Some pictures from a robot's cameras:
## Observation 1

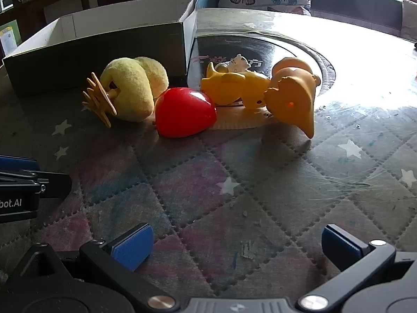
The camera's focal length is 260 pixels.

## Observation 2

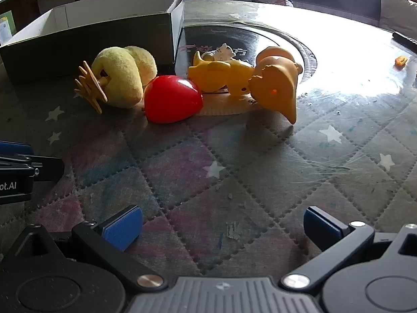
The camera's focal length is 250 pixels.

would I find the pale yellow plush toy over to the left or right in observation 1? left
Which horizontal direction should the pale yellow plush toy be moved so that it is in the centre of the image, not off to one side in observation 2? right
